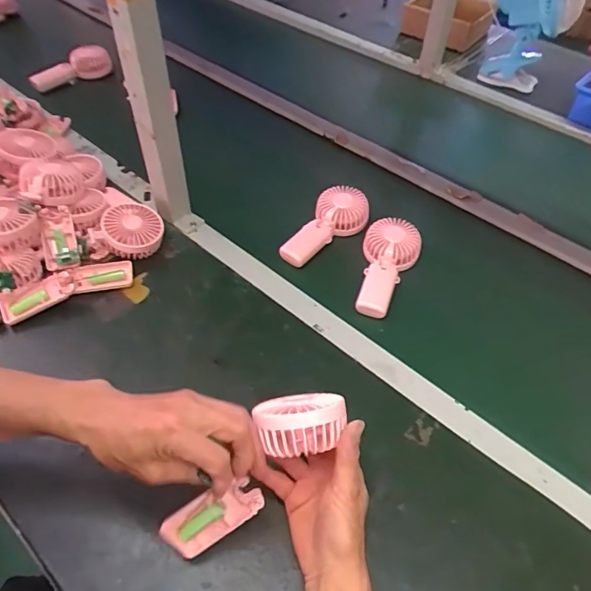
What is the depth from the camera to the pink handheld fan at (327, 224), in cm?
77.2
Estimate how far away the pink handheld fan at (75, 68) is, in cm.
109.0
